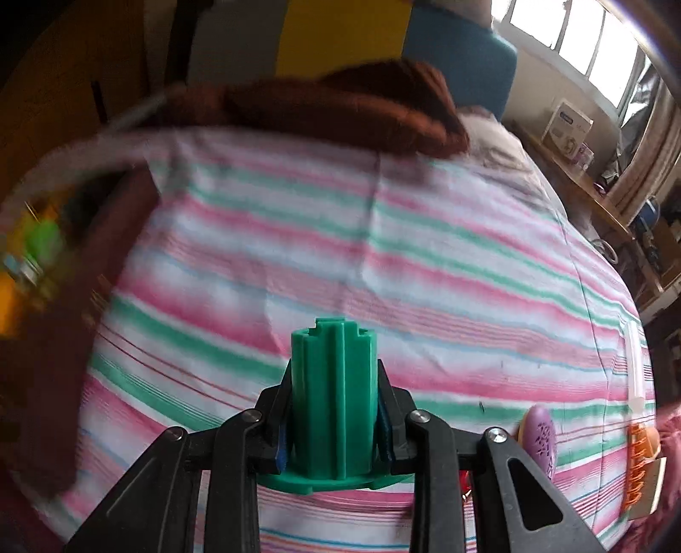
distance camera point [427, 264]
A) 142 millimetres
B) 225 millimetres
B)
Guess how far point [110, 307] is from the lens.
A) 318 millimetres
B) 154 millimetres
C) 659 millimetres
B)
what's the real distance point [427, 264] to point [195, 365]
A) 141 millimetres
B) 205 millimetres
B)
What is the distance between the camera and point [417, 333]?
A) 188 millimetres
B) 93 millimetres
A)
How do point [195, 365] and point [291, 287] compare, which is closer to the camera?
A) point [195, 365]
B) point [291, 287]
A)
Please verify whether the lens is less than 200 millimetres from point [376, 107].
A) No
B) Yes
A)
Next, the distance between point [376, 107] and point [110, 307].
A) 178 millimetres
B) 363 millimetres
B)
